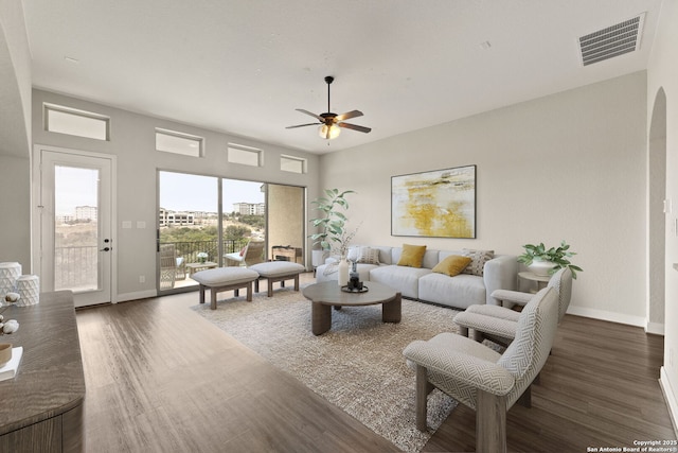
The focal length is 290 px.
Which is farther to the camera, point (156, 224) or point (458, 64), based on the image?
point (156, 224)

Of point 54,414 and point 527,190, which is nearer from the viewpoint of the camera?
point 54,414

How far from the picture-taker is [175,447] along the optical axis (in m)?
1.63

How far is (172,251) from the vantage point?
5.14 m

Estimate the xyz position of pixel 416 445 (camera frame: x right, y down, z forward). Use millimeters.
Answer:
(445, 1246, 1630)

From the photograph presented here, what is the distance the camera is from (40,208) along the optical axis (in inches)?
154

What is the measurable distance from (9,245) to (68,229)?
6.03 feet

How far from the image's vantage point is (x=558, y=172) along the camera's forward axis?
3.95m

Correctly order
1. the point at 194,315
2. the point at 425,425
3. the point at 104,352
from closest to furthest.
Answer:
1. the point at 425,425
2. the point at 104,352
3. the point at 194,315

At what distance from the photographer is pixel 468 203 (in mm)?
4801

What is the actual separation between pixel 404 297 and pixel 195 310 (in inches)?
126

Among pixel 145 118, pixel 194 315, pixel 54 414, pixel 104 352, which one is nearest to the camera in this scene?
pixel 54 414

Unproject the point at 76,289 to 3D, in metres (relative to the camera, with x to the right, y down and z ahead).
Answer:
(-3.87, 0.92, 4.21)

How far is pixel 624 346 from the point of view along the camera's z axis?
287 centimetres

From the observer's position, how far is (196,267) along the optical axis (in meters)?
5.48

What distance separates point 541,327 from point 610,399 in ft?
4.56

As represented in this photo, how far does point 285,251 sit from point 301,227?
28.9 inches

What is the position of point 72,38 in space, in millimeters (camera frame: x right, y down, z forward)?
(-2596, -1827, 2781)

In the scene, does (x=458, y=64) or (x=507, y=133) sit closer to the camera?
(x=458, y=64)

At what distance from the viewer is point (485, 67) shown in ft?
10.7

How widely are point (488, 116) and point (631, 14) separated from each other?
2.16 m

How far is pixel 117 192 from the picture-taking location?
4480 millimetres

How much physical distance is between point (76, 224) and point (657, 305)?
7.54 meters
